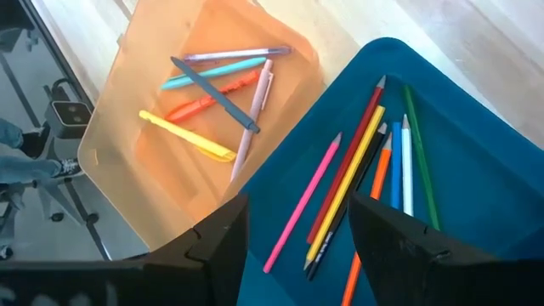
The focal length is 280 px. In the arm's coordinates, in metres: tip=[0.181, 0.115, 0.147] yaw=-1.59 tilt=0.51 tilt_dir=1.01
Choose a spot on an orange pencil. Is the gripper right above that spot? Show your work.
Orange pencil: at (386, 150)
Going straight down, the gripper lands at: (357, 159)
Error right in the image: about 0.024 m
Error up in the image: about 0.009 m
Image right, in the arm's axes = (cos(yaw), sin(yaw)) = (cos(-1.59), sin(-1.59)) = (-0.019, -1.000)
Image up, in the arm's axes = (-sin(yaw), cos(yaw)) = (1.000, -0.019)
Move = error right * image right + error up * image up = 0.024 * (-0.019, -1.000) + 0.009 * (1.000, -0.019) = (0.009, -0.024) m
Target = tip + move = (0.181, 0.115) + (0.009, -0.024) = (0.190, 0.091) m
Distance to move = sqrt(0.009^2 + (-0.024)^2) = 0.026 m
Lined up (within 0.02 m)? 0.026 >= 0.02, so no
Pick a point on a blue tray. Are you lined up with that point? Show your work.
Blue tray: at (486, 161)
Going straight down, the gripper lands at: (357, 159)
Error right in the image: about 0.097 m
Error up in the image: about 0.003 m
Image right, in the arm's axes = (cos(yaw), sin(yaw)) = (cos(-1.59), sin(-1.59)) = (-0.019, -1.000)
Image up, in the arm's axes = (-sin(yaw), cos(yaw)) = (1.000, -0.019)
Move = error right * image right + error up * image up = 0.097 * (-0.019, -1.000) + 0.003 * (1.000, -0.019) = (0.001, -0.097) m
Target = tip + move = (0.181, 0.115) + (0.001, -0.097) = (0.182, 0.018) m
Distance to move = sqrt(0.001^2 + (-0.097)^2) = 0.097 m
Lined up (within 0.02 m)? 0.097 >= 0.02, so no
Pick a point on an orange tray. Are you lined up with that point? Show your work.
Orange tray: at (163, 183)
Going straight down, the gripper lands at: (357, 159)
Error right in the image: about -0.243 m
Error up in the image: about -0.046 m
Image right, in the arm's axes = (cos(yaw), sin(yaw)) = (cos(-1.59), sin(-1.59)) = (-0.019, -1.000)
Image up, in the arm's axes = (-sin(yaw), cos(yaw)) = (1.000, -0.019)
Move = error right * image right + error up * image up = -0.243 * (-0.019, -1.000) + (-0.046) * (1.000, -0.019) = (-0.041, 0.244) m
Target = tip + move = (0.181, 0.115) + (-0.041, 0.244) = (0.140, 0.359) m
Distance to move = sqrt((-0.041)^2 + 0.244^2) = 0.247 m
Lined up (within 0.02 m)? 0.247 >= 0.02, so no
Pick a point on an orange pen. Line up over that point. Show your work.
Orange pen: at (189, 109)
Going straight down, the gripper lands at: (357, 159)
Error right in the image: about -0.191 m
Error up in the image: about 0.048 m
Image right, in the arm's axes = (cos(yaw), sin(yaw)) = (cos(-1.59), sin(-1.59)) = (-0.019, -1.000)
Image up, in the arm's axes = (-sin(yaw), cos(yaw)) = (1.000, -0.019)
Move = error right * image right + error up * image up = -0.191 * (-0.019, -1.000) + 0.048 * (1.000, -0.019) = (0.052, 0.190) m
Target = tip + move = (0.181, 0.115) + (0.052, 0.190) = (0.233, 0.305) m
Distance to move = sqrt(0.052^2 + 0.190^2) = 0.197 m
Lined up before the move (within 0.02 m)? 0.197 >= 0.02, so no
